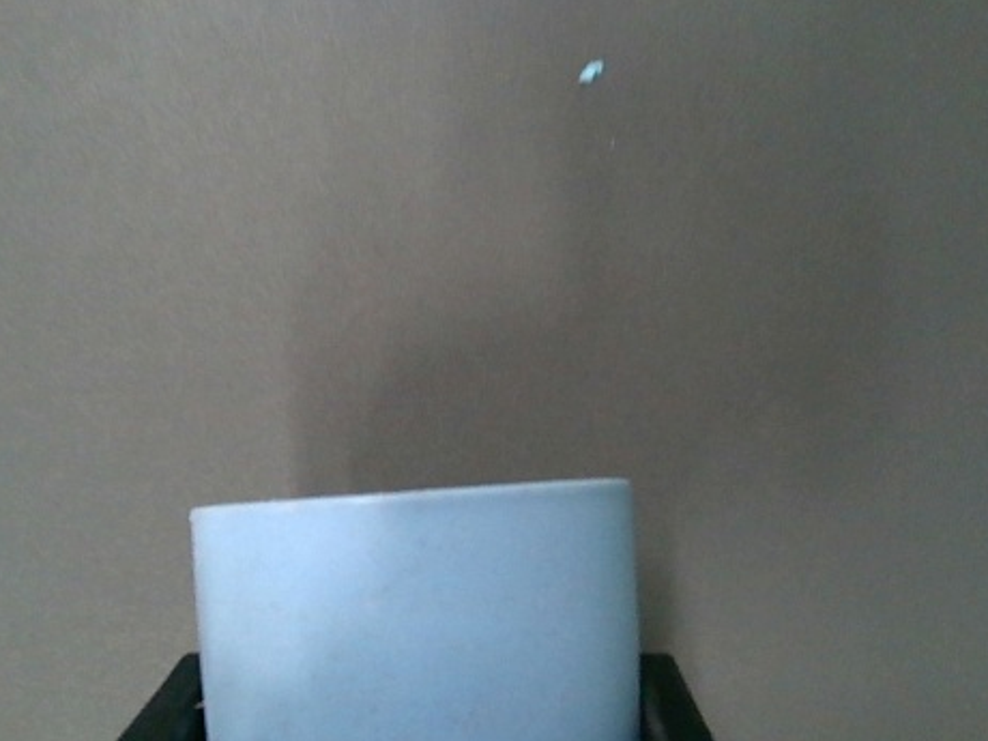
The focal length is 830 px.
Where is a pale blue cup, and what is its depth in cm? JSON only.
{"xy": [422, 656], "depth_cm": 11.5}
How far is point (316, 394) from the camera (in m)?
0.22
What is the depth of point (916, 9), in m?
0.23
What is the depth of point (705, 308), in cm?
22.1
